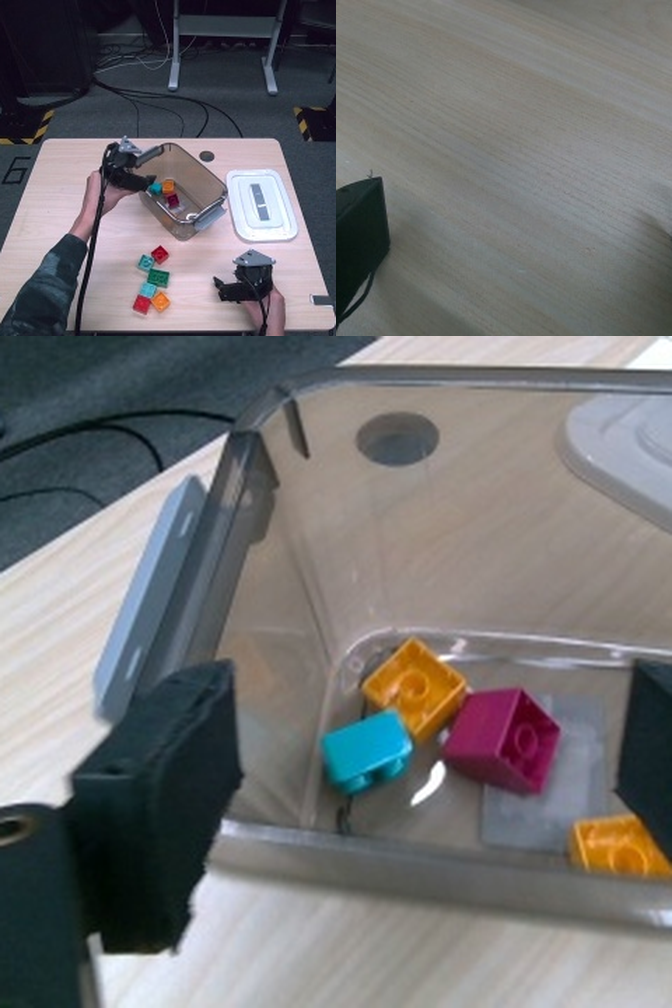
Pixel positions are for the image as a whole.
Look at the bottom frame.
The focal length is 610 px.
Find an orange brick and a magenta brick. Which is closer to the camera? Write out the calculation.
Orange brick: pixel (418, 687), depth ≈ 25.9 cm
Magenta brick: pixel (502, 740), depth ≈ 23.4 cm
Compare the depths: 23.4 < 25.9
Closer to the camera: magenta brick
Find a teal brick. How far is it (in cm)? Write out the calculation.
Pixel: (365, 751)
Opposite edges: (326, 768), (410, 736)
Apparent span = √((410 - 326)² + (768 - 736)²) = 90 px
True span ≈ 3.6 cm
Depth = focal length · true span / apparent span = 610 · 3.6 / 90 = 24.4 cm
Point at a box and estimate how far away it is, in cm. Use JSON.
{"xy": [250, 505], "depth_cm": 19.1}
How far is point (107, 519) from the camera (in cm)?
35.6
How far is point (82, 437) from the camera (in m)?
1.366
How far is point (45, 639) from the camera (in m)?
0.314
